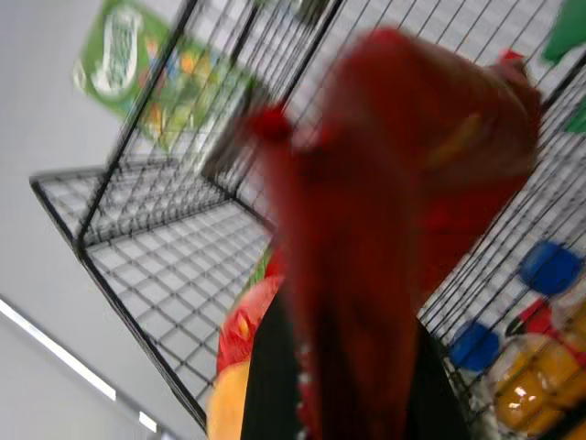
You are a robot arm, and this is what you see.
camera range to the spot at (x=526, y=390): 10 in
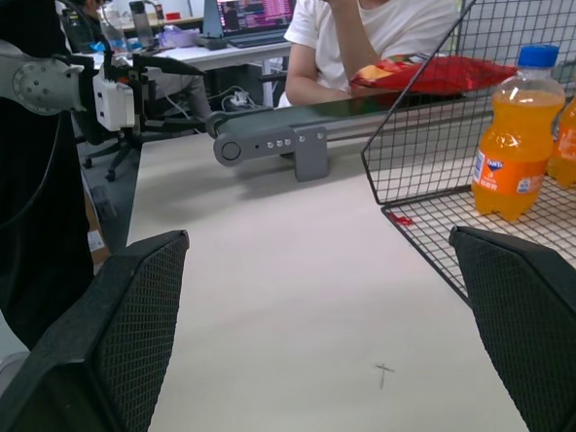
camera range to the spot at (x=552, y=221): 15 in
